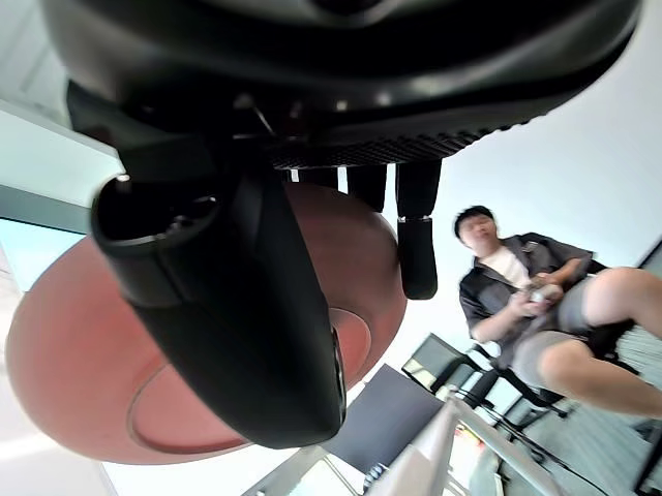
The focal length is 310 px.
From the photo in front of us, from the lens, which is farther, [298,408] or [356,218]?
[356,218]

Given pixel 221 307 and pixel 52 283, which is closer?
pixel 221 307

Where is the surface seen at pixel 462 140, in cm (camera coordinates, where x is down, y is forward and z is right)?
(-2.5, 7.0, 2.8)

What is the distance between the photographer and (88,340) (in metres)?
0.095

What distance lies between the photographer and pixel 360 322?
0.145m

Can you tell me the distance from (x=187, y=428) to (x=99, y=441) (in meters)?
0.061

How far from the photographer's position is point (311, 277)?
2.67 inches

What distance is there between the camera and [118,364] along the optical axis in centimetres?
10.0

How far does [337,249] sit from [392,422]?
102.6 cm

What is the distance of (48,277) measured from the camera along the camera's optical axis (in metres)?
0.093

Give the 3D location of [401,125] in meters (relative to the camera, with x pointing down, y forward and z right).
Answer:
(-0.023, 0.056, 0.012)

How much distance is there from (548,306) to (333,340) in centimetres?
114.7

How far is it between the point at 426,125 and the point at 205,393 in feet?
0.212

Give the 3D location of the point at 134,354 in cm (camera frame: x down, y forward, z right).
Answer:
(3.2, 9.9, -6.3)

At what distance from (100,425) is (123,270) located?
100mm

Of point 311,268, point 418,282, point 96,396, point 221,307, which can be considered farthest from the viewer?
point 418,282

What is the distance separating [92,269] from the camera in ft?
0.301

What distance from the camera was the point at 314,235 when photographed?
117mm

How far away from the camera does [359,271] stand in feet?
0.432

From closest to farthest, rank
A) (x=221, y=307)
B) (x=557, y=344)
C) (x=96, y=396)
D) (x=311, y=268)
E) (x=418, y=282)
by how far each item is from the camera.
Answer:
1. (x=221, y=307)
2. (x=311, y=268)
3. (x=96, y=396)
4. (x=418, y=282)
5. (x=557, y=344)

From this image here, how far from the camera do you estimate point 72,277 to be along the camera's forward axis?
3.61 inches

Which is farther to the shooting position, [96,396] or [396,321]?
[396,321]

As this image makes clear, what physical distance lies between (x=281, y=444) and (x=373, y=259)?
8.0 centimetres
